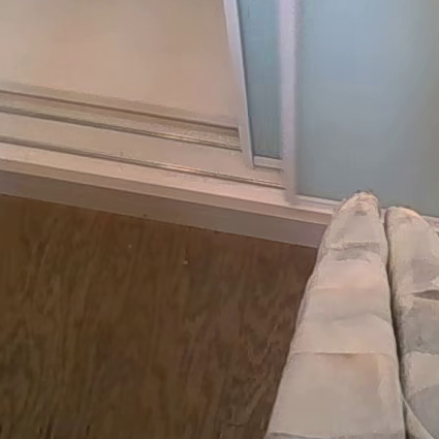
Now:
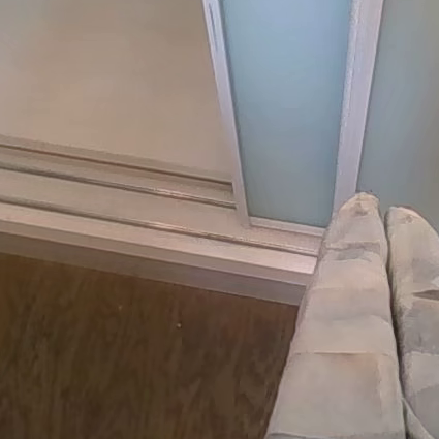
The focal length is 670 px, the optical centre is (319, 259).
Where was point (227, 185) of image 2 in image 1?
[234, 130]
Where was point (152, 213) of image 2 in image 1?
[161, 154]
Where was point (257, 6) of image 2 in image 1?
out of view
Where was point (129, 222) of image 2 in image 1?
[140, 162]
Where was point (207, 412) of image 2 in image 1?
[213, 342]
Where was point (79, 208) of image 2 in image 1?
[92, 149]
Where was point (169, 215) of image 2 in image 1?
[178, 156]
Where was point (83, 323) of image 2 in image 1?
[95, 261]
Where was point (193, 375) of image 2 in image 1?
[200, 308]
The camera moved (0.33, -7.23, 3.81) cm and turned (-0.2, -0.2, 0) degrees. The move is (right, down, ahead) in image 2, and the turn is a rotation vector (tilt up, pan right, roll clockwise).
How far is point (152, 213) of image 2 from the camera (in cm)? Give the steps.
Match in image 1: (161, 154)
Lens distortion: small
With the camera's turn undone = (161, 154) rotated by (0.2, 0.2, 0) degrees = (163, 152)
Parallax in y = 152 - 213 = -61 px
Pixels from centre = 152 - 259 = -107 px
Depth = (focal length * move down - pixels from centre * move ahead) / parallax = (670 * (-7.23) - (-107) * 3.81) / (-61) = (-4844.1 - (-407.67)) / (-61) = -4436.43 / (-61) = 72.7 cm
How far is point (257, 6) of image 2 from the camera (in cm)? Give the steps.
Match in image 1: out of view, so can't triangulate
Depth by eye ≈ 43.3 cm
